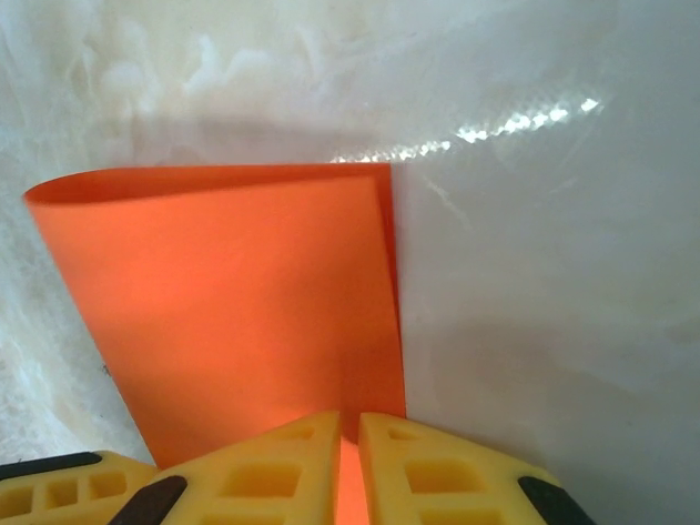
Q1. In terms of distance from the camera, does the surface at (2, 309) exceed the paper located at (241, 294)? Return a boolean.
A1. True

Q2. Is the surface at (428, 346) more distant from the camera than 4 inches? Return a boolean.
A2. False

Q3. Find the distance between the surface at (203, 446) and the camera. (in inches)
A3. 4.3 inches.

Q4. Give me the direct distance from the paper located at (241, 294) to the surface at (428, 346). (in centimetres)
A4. 3.6 centimetres.

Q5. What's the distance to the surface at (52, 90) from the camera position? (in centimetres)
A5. 11.4 centimetres.

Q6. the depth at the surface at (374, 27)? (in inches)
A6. 2.3 inches.

